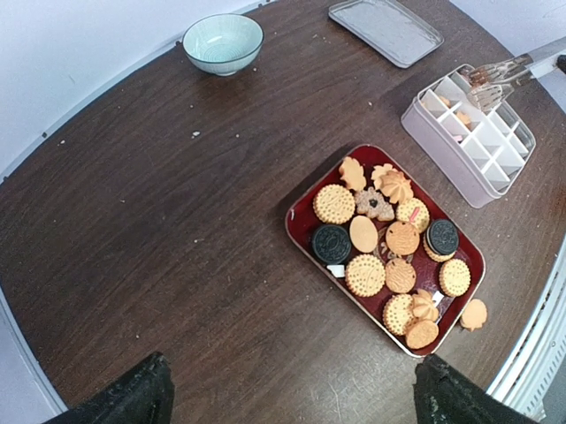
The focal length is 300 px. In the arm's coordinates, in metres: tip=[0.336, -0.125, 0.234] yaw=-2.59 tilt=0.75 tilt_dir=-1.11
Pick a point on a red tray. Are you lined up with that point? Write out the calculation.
Red tray: at (302, 221)
Spot straight below the gripper: (275, 335)
Gap right in the picture ~ 0.027 m
Gap up in the picture ~ 0.128 m
Picture right, in the arm's axes = (cos(yaw), sin(yaw)) = (cos(-2.59), sin(-2.59)) = (-0.852, -0.524)
Picture up, in the arm's axes = (-sin(yaw), cos(yaw)) = (0.524, -0.852)
Move = gap right * picture right + gap up * picture up = 0.027 * (-0.852, -0.524) + 0.128 * (0.524, -0.852) = (0.044, -0.123) m
Goal = tip + move = (0.336, -0.125) + (0.044, -0.123) = (0.380, -0.248) m
Length of the move = sqrt(0.044**2 + (-0.123)**2) = 0.131 m
Lined up (within 0.02 m)? 0.131 >= 0.02, so no
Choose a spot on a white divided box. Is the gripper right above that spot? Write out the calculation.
White divided box: at (496, 141)
Spot straight below the gripper: (275, 335)
Gap right in the picture ~ 0.314 m
Gap up in the picture ~ 0.246 m
Picture right, in the arm's axes = (cos(yaw), sin(yaw)) = (cos(-2.59), sin(-2.59)) = (-0.852, -0.524)
Picture up, in the arm's axes = (-sin(yaw), cos(yaw)) = (0.524, -0.852)
Move = gap right * picture right + gap up * picture up = 0.314 * (-0.852, -0.524) + 0.246 * (0.524, -0.852) = (-0.139, -0.374) m
Goal = tip + move = (0.336, -0.125) + (-0.139, -0.374) = (0.197, -0.499) m
Length of the move = sqrt((-0.139)**2 + (-0.374)**2) = 0.399 m
Lined up (within 0.02 m)? 0.399 >= 0.02, so no
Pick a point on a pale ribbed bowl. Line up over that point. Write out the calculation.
Pale ribbed bowl: at (223, 43)
Spot straight below the gripper: (275, 335)
Gap right in the picture ~ -0.090 m
Gap up in the picture ~ 0.390 m
Picture right, in the arm's axes = (cos(yaw), sin(yaw)) = (cos(-2.59), sin(-2.59)) = (-0.852, -0.524)
Picture up, in the arm's axes = (-sin(yaw), cos(yaw)) = (0.524, -0.852)
Move = gap right * picture right + gap up * picture up = -0.090 * (-0.852, -0.524) + 0.390 * (0.524, -0.852) = (0.281, -0.285) m
Goal = tip + move = (0.336, -0.125) + (0.281, -0.285) = (0.617, -0.410) m
Length of the move = sqrt(0.281**2 + (-0.285)**2) = 0.400 m
Lined up before the move (within 0.02 m)? 0.400 >= 0.02, so no
